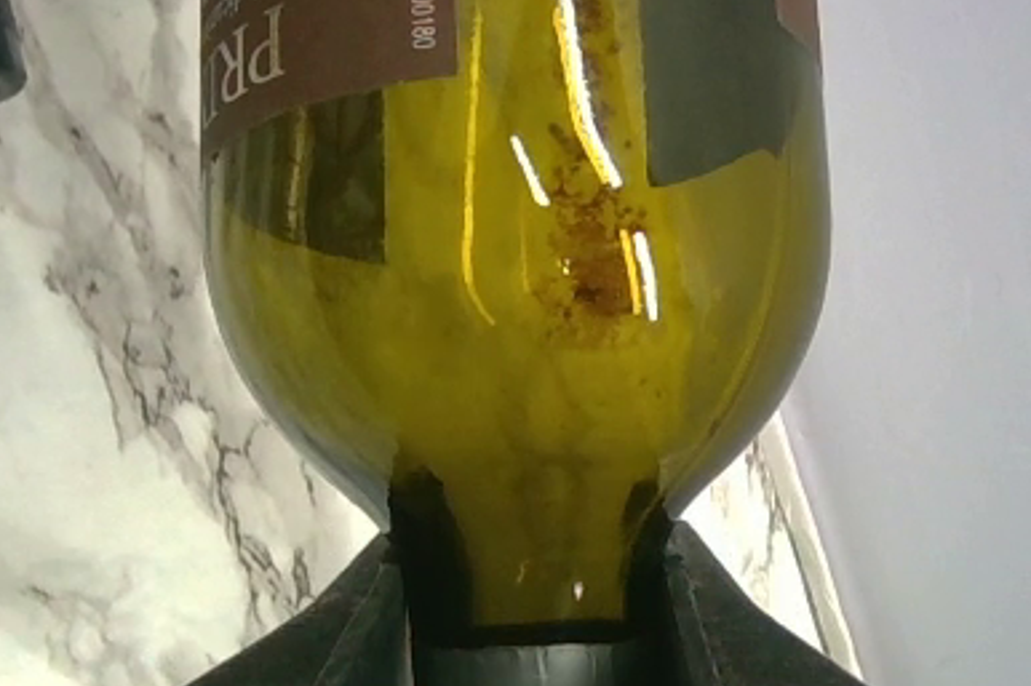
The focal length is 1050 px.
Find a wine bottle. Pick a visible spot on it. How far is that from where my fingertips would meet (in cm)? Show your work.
Where the fingertips would meet: pixel (549, 545), depth ≈ 14.9 cm
Wine bottle: pixel (519, 214), depth ≈ 9.7 cm
Forward = object depth - fingertip depth = 9.7 - 14.9 = -5.2 cm
Right of the fingertips ≈ -0.1 cm
Down from the fingertips ≈ -3.7 cm
Distance = √(forward² + right² + down²) = √((-5.2)² + (-0.1)² + (-3.7)²) = 6.4 cm
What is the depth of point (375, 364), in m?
0.10
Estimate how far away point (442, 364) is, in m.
0.10
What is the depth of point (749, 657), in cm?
9.2
